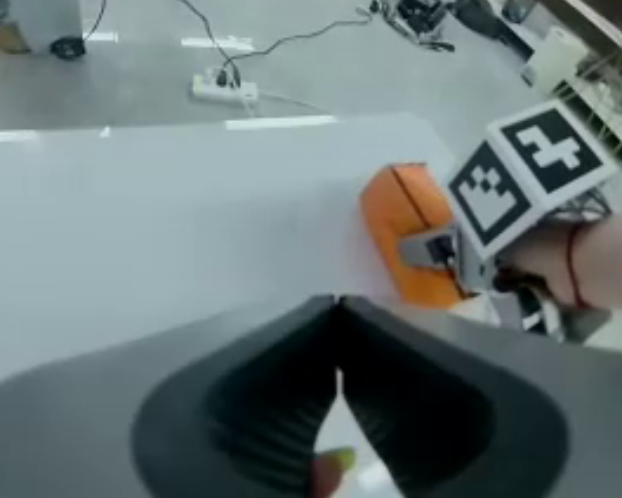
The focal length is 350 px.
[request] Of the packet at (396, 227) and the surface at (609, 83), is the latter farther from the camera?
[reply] yep
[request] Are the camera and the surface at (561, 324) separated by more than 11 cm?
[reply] yep
